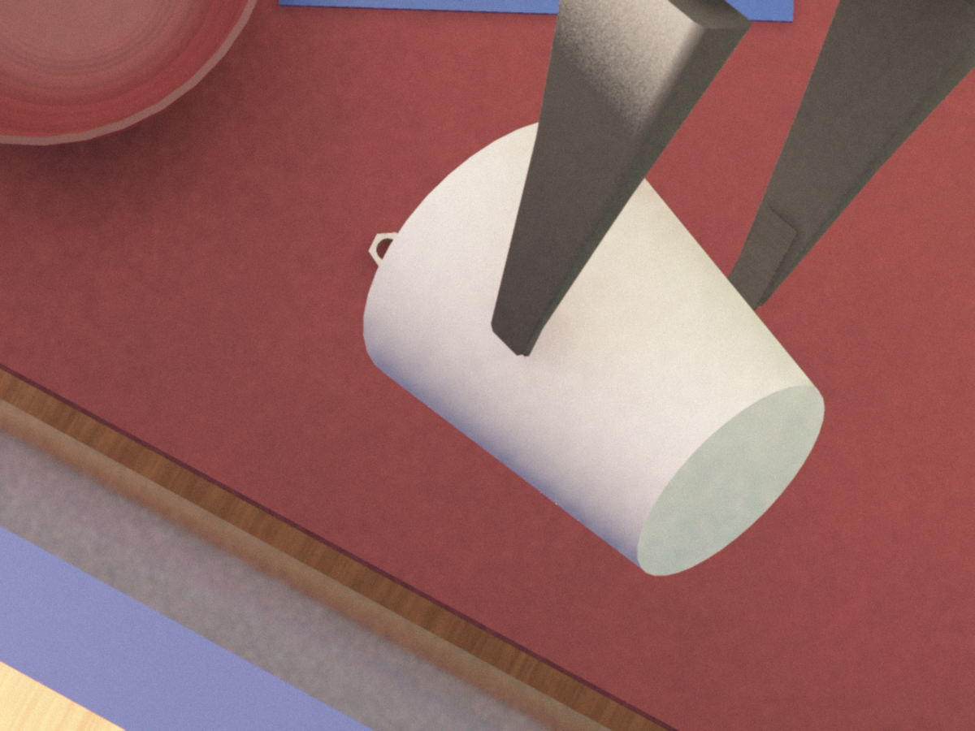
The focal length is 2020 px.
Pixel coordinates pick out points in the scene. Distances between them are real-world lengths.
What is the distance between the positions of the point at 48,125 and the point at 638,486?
0.360 meters

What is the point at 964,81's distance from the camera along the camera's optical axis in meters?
0.796

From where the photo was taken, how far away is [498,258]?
509 mm

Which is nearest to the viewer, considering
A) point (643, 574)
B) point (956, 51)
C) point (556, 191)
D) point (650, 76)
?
point (650, 76)

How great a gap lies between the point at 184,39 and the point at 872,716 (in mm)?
370

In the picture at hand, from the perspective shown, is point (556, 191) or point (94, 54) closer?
point (556, 191)

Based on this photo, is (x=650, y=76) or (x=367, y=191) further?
(x=367, y=191)

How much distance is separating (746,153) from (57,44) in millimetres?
274

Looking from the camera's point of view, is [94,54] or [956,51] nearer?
[956,51]

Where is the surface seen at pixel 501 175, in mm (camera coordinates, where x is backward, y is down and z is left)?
(-517, -49, -4)

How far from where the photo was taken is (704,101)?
2.608 ft

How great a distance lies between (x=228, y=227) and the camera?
789 mm

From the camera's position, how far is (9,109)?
0.772 m

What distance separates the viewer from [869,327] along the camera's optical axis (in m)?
0.784

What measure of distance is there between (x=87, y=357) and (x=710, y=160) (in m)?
0.255

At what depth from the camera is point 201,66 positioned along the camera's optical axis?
76.0cm

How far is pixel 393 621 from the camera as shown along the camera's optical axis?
1131mm

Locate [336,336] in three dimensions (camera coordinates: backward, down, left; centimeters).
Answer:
(-78.3, -1.1, 5.8)

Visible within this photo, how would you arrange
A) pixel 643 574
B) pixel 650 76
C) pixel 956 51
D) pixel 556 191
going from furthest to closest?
pixel 643 574
pixel 956 51
pixel 556 191
pixel 650 76

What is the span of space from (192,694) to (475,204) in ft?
0.663

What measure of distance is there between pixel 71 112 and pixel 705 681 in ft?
1.066

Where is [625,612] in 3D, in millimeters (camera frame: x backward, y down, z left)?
(-770, 94, -52)

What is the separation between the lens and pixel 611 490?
49.6 centimetres
